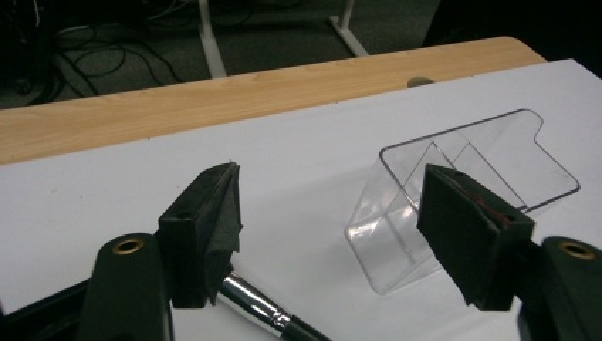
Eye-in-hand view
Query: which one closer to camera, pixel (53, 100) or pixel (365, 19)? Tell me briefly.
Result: pixel (53, 100)
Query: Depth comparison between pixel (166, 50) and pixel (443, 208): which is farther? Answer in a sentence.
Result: I think pixel (166, 50).
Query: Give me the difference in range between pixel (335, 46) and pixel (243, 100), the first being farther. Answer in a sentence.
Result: The gap is 4.2 ft.
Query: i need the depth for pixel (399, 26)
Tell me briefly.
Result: About 6.0 ft from the camera.
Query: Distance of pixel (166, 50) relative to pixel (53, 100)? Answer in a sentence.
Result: They're about 1.7 ft apart.
